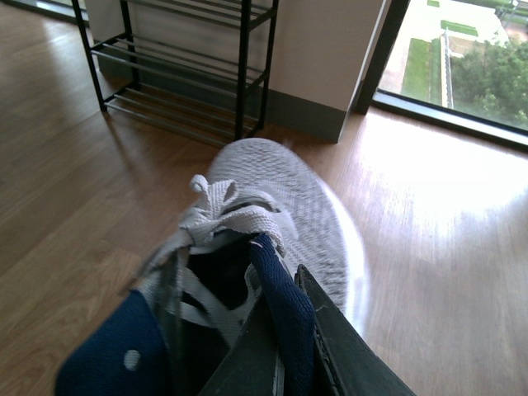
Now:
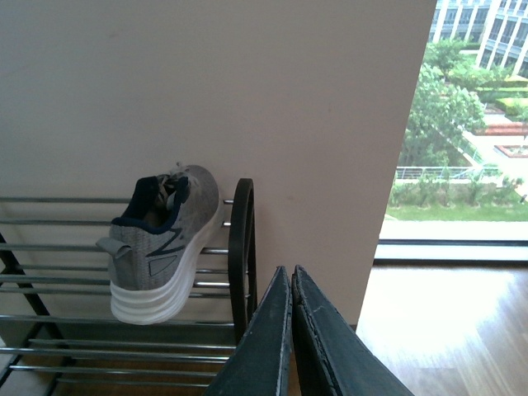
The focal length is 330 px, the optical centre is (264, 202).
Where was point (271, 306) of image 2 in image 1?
on the gripper
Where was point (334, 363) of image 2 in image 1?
on the gripper
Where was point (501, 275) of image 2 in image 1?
out of view
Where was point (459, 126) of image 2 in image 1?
out of view
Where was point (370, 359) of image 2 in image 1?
on the gripper
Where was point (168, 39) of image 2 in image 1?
out of view
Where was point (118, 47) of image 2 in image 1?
out of view
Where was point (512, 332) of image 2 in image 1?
out of view
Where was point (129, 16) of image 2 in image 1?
out of view
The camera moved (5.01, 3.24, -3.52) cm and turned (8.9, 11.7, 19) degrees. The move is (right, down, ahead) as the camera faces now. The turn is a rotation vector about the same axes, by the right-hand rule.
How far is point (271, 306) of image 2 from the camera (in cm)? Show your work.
Same point in image 1: it moves with the camera, so can't triangulate
Depth ≈ 7.8 cm
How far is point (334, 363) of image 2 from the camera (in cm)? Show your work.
Same point in image 1: it moves with the camera, so can't triangulate
Depth ≈ 6.2 cm
